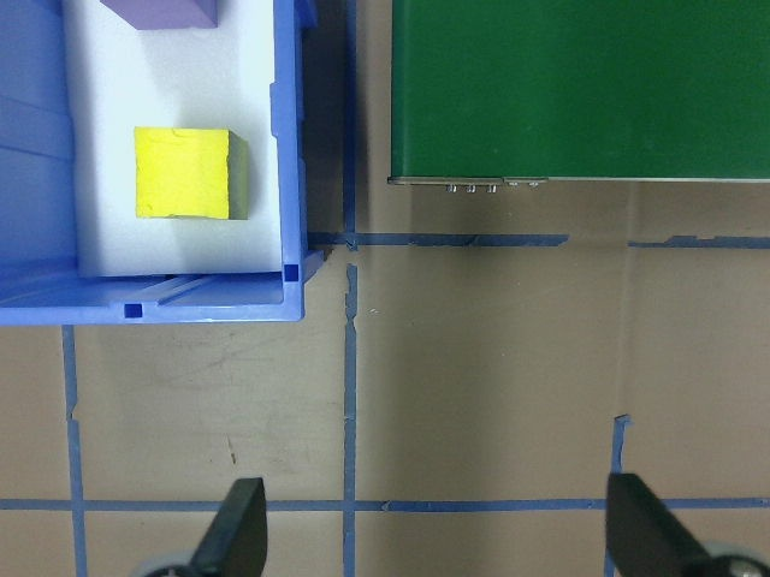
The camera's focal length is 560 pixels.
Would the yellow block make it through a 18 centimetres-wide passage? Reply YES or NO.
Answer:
YES.
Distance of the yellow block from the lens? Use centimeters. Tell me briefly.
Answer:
Measured from the camera, the yellow block is 38 centimetres away.
